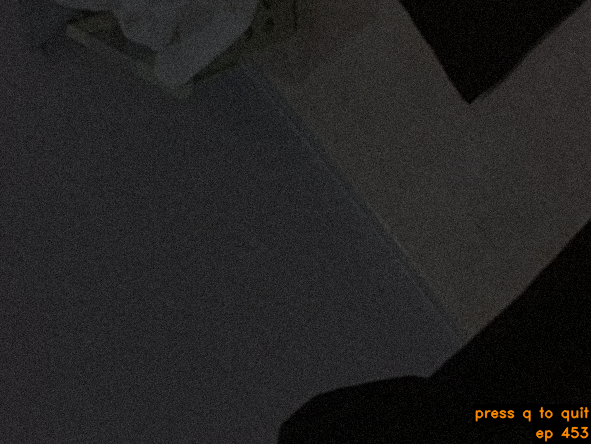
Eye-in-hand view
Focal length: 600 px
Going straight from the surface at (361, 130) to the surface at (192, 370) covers 0.176 metres.
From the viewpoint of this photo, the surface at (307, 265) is 0.415 metres away.
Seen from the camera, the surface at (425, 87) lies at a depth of 0.299 metres.
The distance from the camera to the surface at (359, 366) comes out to 0.386 metres.
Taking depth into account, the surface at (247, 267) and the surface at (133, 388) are 0.112 metres apart.
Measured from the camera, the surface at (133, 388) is 0.340 metres away.
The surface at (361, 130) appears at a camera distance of 0.351 metres.
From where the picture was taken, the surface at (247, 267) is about 0.403 metres away.
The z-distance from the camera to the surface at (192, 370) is 0.357 metres.
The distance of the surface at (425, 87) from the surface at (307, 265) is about 0.162 metres.
